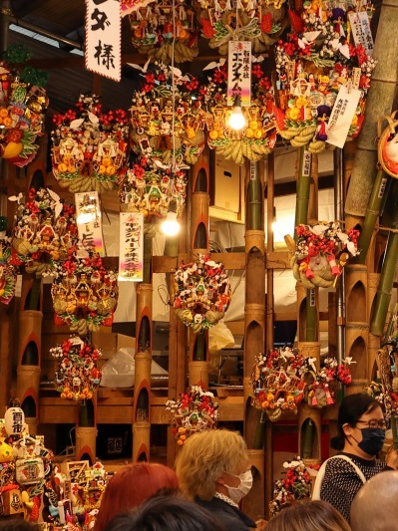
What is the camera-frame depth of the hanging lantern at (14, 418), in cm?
573.8
